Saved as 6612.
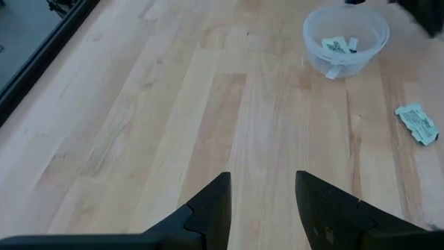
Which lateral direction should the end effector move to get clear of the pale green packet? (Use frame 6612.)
left

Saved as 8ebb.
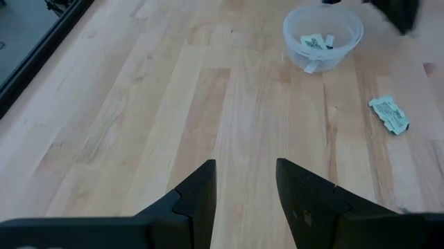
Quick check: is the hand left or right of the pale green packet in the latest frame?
left

